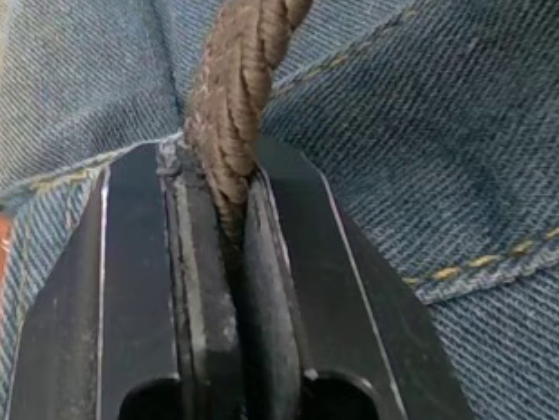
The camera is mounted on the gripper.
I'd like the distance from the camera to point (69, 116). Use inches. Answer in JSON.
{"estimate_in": 5.3}
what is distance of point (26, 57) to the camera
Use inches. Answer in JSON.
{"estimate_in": 5.9}
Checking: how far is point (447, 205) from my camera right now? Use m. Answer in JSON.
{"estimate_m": 0.097}
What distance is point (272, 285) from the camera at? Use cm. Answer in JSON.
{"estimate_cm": 6.7}
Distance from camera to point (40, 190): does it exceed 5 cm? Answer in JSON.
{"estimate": true}
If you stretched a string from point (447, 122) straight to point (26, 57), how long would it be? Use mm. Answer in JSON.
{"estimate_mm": 97}
